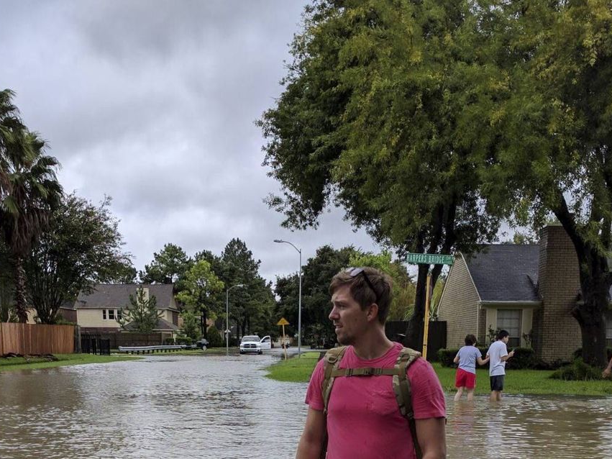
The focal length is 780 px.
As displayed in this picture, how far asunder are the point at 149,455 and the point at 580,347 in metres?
24.2

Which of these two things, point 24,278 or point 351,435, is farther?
point 24,278

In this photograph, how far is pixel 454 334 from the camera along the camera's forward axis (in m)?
38.0

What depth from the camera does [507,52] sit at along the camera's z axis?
2069cm

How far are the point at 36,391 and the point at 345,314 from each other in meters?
18.7

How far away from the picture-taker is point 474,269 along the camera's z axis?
34.3m

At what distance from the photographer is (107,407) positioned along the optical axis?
1586 cm

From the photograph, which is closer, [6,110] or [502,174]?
[502,174]

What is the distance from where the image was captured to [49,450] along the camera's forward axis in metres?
10.3

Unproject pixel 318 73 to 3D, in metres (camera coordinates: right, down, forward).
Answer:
(0.41, -4.96, 24.97)

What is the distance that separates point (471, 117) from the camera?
19.4 metres

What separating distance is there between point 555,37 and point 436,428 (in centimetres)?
1689

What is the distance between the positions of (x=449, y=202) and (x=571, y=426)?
11655mm

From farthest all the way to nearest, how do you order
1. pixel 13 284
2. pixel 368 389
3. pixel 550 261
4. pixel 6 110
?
1. pixel 13 284
2. pixel 6 110
3. pixel 550 261
4. pixel 368 389

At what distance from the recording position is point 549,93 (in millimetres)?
18551

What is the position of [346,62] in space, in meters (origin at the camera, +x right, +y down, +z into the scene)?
(1.17, -4.84, 22.82)

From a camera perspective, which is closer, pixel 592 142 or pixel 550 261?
pixel 592 142

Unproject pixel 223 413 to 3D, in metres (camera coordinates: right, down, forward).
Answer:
(-1.57, 3.49, 14.90)

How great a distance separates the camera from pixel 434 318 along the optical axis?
145 feet

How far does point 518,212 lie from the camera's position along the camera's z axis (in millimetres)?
18826

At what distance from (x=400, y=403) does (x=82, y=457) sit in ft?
25.0

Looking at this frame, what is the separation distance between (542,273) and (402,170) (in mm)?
13070

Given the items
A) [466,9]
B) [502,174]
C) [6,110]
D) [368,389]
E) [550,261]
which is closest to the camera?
[368,389]
